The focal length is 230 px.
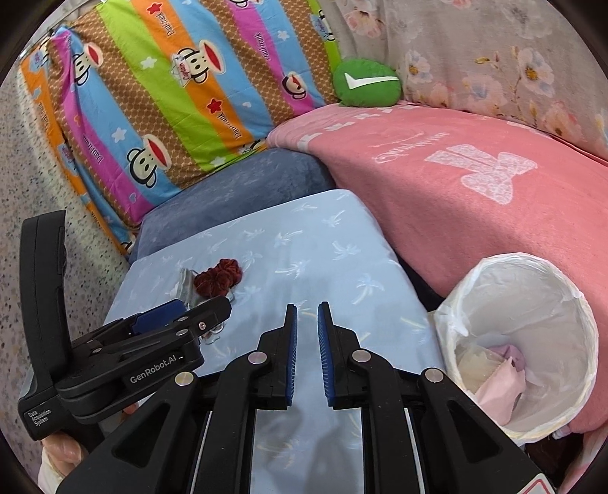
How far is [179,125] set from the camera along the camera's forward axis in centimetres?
75.0

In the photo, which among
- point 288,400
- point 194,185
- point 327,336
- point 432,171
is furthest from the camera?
point 194,185

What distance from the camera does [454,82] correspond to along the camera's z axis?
639mm

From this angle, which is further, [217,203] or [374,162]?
[217,203]

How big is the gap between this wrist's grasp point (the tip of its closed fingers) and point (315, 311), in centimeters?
17.6

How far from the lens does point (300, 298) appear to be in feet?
1.069

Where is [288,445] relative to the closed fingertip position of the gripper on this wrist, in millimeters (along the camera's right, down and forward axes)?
(-18, 155, 52)

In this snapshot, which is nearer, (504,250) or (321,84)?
(504,250)

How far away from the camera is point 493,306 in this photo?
29.2 cm

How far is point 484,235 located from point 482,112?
0.777 metres

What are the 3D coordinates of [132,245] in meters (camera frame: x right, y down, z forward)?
(-0.832, -0.049, 0.905)

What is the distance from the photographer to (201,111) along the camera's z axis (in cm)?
77.1

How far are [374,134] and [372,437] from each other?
73.5 cm

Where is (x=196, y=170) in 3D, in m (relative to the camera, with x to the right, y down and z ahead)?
(-0.483, -0.377, 0.913)

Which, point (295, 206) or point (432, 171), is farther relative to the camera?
point (295, 206)

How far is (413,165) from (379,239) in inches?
7.66

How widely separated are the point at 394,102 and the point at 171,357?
129.9 centimetres

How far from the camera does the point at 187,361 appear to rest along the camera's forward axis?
0.101 meters

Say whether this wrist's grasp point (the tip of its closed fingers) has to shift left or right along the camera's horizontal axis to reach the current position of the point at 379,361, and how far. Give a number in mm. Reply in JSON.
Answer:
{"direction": "right", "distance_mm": 25}

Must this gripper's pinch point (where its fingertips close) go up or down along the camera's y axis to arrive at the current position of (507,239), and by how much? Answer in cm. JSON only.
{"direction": "up", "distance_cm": 6.0}

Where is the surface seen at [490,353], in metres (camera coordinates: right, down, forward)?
(0.327, 0.174, 0.293)

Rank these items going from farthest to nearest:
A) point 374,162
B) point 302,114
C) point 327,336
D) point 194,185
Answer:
point 302,114, point 194,185, point 374,162, point 327,336

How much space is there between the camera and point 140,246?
2.219 ft

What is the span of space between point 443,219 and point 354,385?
40.1 centimetres

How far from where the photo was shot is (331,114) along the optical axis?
0.956 meters

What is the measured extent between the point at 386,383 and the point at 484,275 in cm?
29.2

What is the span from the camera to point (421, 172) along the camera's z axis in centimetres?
40.0
